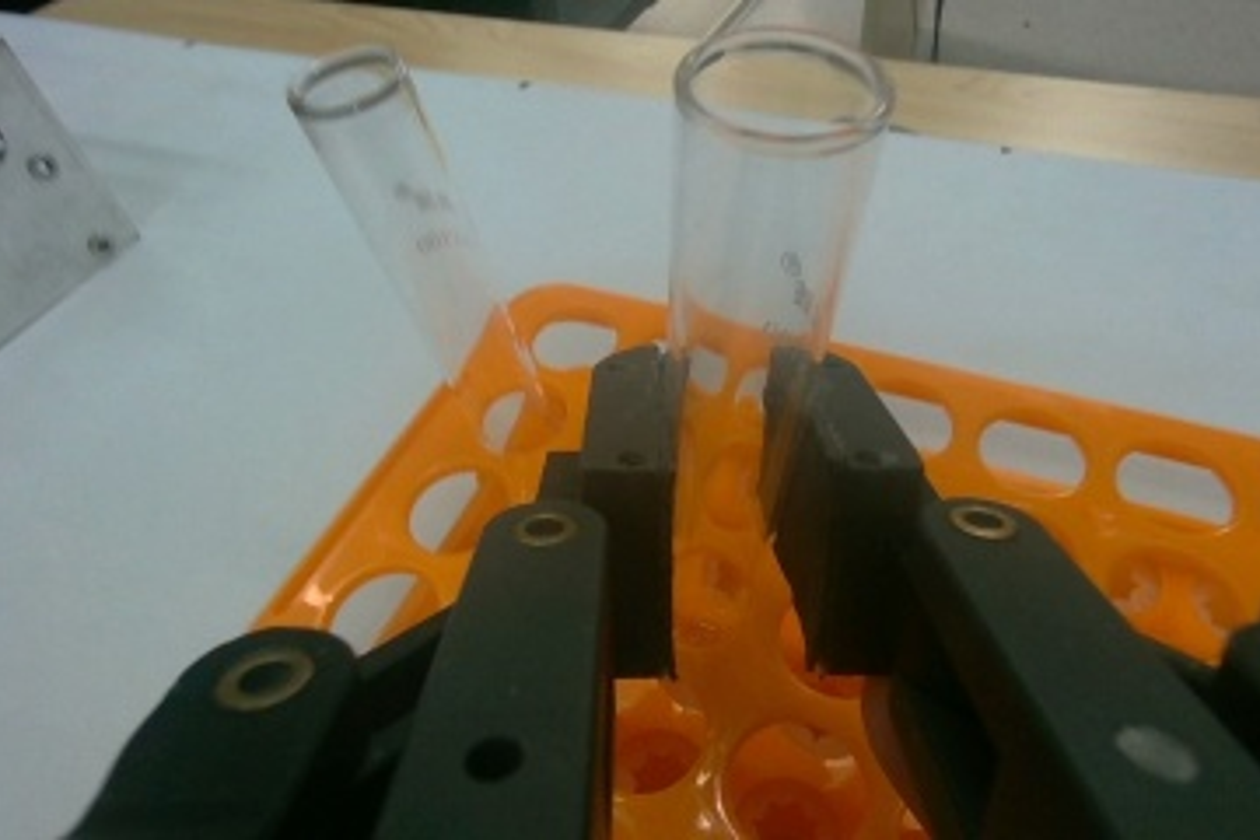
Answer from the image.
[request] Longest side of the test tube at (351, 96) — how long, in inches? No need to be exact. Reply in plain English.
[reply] From one end to the other, the test tube at (351, 96) is roughly 3 inches.
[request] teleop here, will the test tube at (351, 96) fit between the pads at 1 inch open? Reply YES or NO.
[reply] YES.
